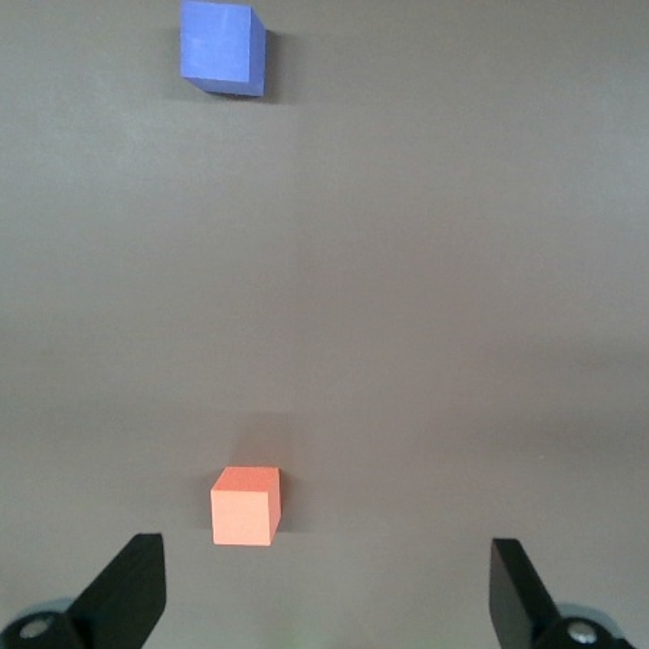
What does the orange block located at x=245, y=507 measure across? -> roughly 0.076 m
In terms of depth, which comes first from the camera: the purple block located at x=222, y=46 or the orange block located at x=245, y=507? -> the purple block
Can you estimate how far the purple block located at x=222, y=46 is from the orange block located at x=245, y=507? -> roughly 0.436 m
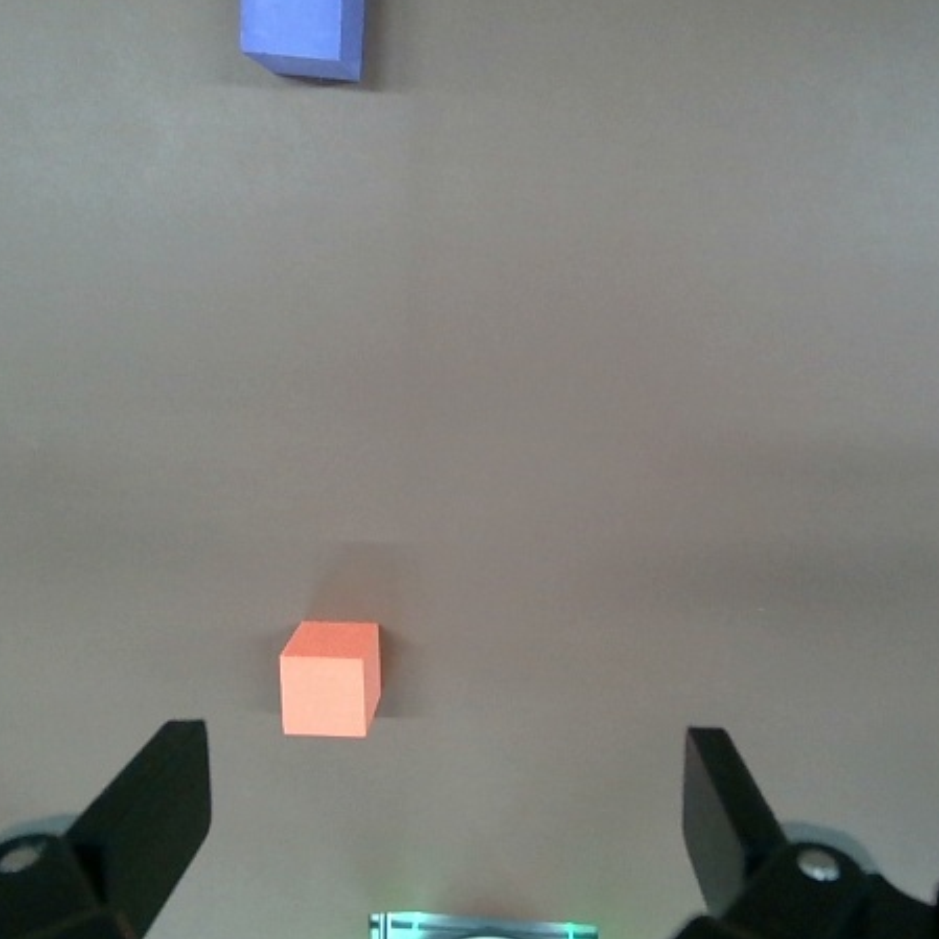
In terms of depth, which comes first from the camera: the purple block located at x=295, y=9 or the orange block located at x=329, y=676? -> the purple block
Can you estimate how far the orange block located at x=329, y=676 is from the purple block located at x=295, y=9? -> roughly 0.431 m
